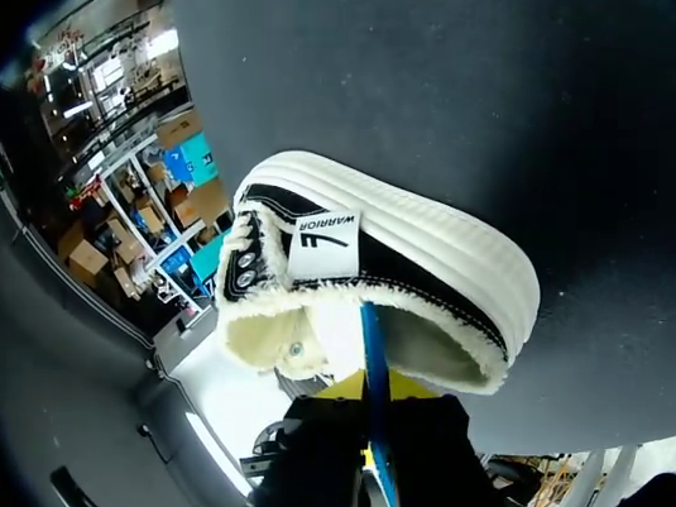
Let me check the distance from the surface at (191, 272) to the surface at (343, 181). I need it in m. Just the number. 3.390
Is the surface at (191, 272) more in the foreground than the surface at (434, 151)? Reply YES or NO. NO
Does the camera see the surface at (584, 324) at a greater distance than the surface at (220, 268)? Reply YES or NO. NO
